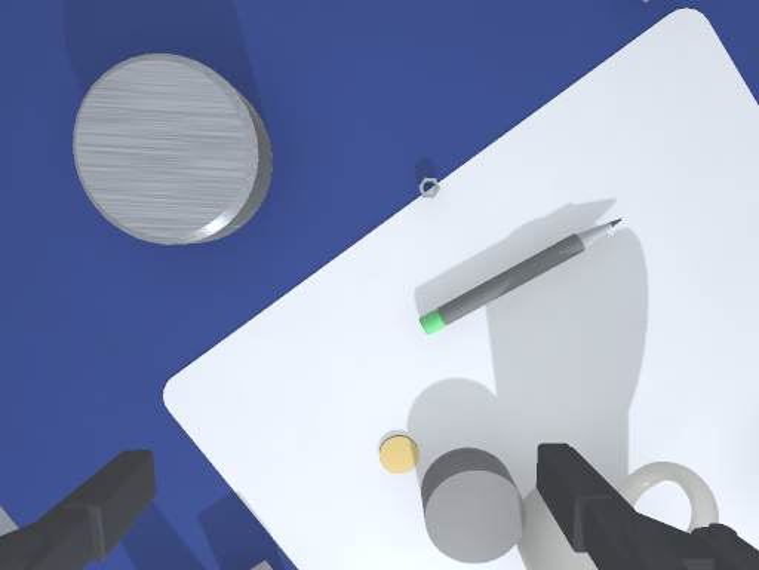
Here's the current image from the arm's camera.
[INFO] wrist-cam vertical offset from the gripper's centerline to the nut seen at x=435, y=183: up 89 mm
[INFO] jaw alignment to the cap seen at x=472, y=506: right 58 mm, down 78 mm
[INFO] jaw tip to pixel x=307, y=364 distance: 127 mm
